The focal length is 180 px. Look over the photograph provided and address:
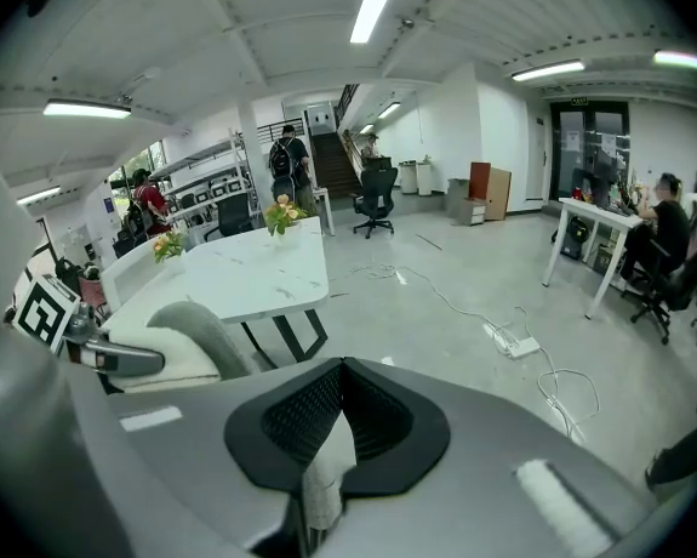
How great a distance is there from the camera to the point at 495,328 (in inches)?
39.10

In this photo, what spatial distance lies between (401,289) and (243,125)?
3539mm

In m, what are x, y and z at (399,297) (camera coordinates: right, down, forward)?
(0.404, 0.151, 1.428)

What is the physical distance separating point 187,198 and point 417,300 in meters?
3.81

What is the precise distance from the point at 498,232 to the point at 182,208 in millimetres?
5233

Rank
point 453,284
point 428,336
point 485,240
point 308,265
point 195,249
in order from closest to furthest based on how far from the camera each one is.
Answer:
point 308,265, point 195,249, point 428,336, point 453,284, point 485,240

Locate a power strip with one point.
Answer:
[523, 348]

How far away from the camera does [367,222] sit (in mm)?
2878

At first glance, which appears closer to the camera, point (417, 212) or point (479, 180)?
point (479, 180)

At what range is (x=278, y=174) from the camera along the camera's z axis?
202.0cm

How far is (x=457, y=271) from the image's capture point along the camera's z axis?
5.278 feet

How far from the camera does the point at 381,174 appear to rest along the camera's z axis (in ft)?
6.80

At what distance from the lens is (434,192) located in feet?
12.34

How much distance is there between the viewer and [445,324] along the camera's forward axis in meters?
1.12

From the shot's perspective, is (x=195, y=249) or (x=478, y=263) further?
(x=478, y=263)

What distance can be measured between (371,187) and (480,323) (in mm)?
1985

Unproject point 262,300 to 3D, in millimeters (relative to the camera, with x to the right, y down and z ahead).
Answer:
(-154, 39, 310)

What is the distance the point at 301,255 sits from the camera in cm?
46.4
